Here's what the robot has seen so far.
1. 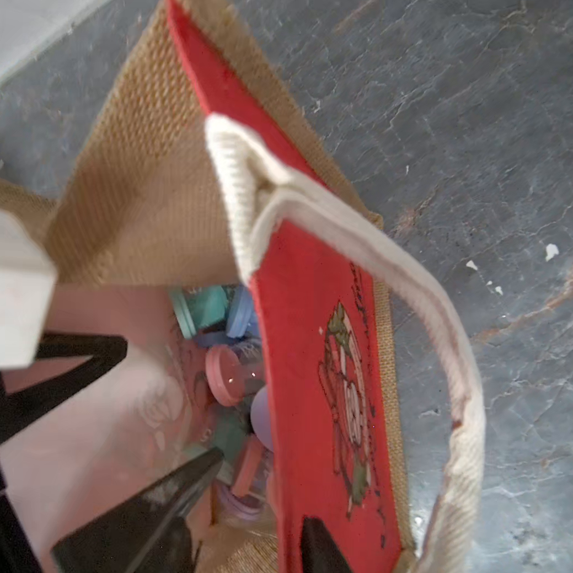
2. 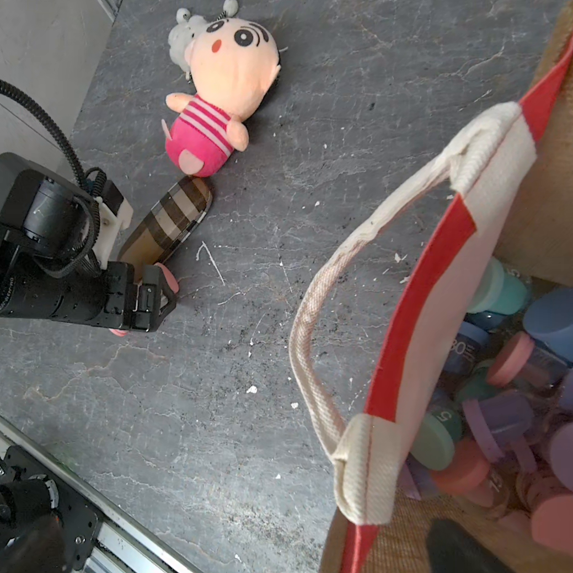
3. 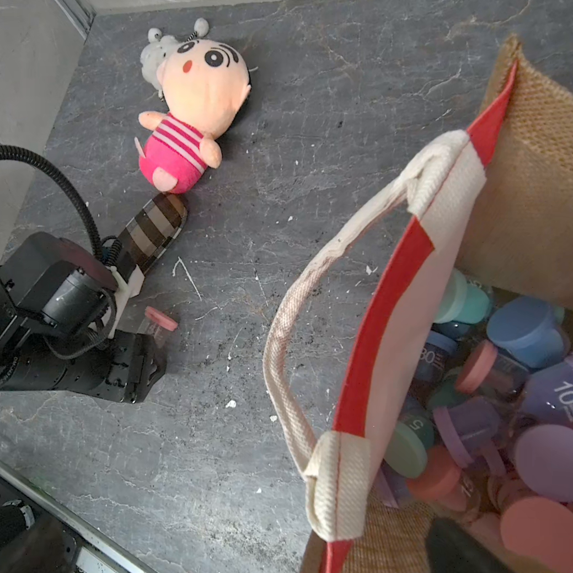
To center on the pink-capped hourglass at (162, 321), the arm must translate left.
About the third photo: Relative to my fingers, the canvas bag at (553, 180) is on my right.
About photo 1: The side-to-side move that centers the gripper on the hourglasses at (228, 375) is 2cm left.
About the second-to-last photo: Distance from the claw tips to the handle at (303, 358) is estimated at 14cm.
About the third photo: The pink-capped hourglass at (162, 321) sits 46cm from the camera.
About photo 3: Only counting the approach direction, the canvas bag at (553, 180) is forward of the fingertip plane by 11cm.
